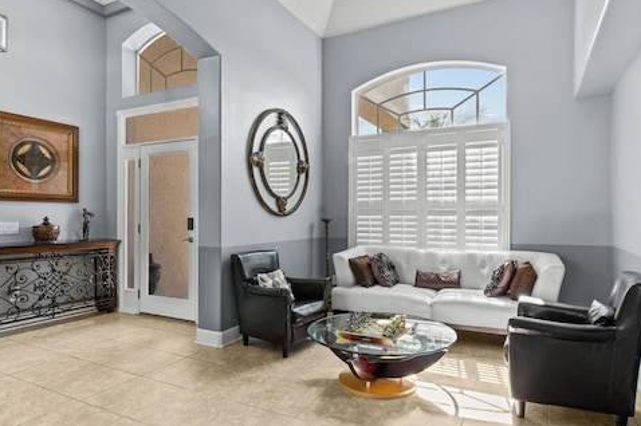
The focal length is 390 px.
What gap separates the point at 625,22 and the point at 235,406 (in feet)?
12.2

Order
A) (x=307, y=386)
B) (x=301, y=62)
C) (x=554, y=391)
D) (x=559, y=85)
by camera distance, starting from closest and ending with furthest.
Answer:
1. (x=554, y=391)
2. (x=307, y=386)
3. (x=559, y=85)
4. (x=301, y=62)

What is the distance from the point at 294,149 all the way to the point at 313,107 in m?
0.84

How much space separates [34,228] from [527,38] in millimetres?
6236

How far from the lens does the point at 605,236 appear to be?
4.15 metres

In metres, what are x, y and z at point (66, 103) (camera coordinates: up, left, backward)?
(1.44, 3.37, -5.34)

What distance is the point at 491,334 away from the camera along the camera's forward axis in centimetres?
402

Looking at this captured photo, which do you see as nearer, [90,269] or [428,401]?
[428,401]

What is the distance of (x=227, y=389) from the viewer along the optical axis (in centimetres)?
296

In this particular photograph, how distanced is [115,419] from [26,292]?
323cm

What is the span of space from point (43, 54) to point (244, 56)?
110 inches

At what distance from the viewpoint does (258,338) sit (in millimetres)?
3855

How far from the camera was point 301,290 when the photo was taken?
4282mm

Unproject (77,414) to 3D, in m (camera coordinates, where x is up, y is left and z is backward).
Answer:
(-1.33, 1.60, -2.57)

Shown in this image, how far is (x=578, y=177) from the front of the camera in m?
4.30

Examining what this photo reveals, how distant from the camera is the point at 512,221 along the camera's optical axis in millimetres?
4585

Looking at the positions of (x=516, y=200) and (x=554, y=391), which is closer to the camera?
(x=554, y=391)

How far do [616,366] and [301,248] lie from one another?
3.64m

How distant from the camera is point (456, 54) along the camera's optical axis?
16.4 ft

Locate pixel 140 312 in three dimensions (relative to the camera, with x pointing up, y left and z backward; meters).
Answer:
(-1.36, 2.45, -5.34)

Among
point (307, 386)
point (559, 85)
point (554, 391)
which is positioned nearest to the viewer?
point (554, 391)

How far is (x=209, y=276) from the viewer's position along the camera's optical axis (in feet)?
13.2

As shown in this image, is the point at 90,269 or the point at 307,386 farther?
the point at 90,269
